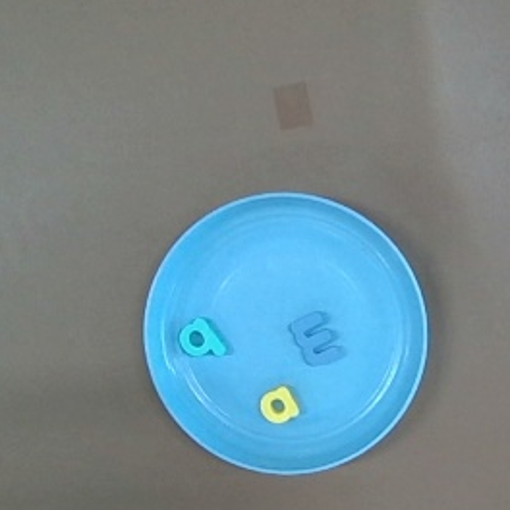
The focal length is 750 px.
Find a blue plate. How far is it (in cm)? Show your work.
Location: (284, 311)
Opposite edges: (145, 334), (427, 334)
Size in the image = 427 - 145 = 282 px
True size ≈ 19.7 cm
Depth = focal length * true size / size in the image = 750 * 19.7 / 282 = 52.4 cm
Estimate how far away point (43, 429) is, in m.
0.557
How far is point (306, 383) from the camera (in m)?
0.545
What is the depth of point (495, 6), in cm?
51.2
